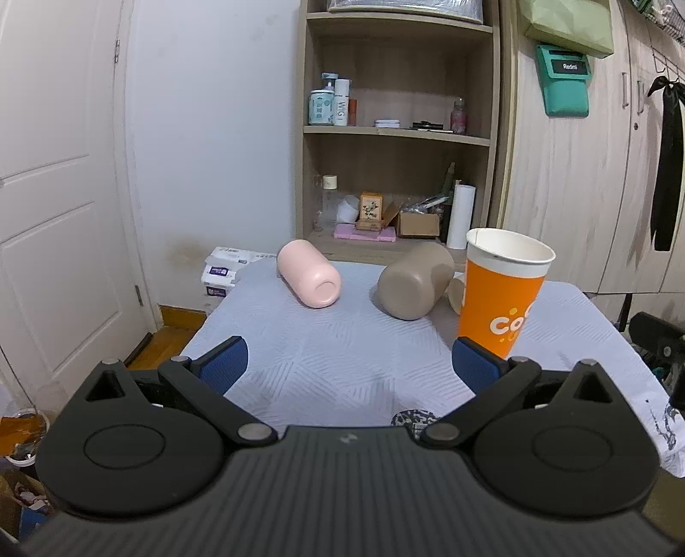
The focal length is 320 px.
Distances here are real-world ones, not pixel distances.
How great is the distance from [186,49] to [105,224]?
0.774 metres

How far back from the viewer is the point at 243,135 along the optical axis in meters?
1.077

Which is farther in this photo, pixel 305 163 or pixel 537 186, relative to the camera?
pixel 305 163

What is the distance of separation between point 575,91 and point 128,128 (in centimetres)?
156.5

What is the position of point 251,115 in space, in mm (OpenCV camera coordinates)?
(-349, -553, 1044)

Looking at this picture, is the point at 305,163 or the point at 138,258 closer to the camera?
the point at 305,163

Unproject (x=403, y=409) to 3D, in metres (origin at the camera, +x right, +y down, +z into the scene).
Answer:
(0.050, 0.126, 0.258)

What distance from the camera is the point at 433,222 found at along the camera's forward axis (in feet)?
2.940

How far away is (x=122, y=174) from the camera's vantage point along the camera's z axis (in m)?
1.070

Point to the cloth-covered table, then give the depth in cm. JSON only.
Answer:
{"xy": [343, 360], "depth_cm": 32.1}

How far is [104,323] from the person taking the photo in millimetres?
1045

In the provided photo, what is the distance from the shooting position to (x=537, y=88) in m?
0.559

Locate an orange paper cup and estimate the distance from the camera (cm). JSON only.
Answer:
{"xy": [501, 291], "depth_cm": 25.7}

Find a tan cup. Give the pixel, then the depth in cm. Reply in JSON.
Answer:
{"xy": [413, 285], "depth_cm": 36.3}

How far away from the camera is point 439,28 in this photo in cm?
61.6

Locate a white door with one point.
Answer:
(56,193)

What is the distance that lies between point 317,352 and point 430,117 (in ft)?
2.867

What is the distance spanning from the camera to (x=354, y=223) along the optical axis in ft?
3.202

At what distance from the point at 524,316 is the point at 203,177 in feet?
3.987

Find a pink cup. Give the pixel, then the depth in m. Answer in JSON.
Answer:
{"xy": [308, 279], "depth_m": 0.385}

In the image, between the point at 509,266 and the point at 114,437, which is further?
the point at 509,266

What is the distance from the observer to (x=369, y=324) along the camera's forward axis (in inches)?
14.98
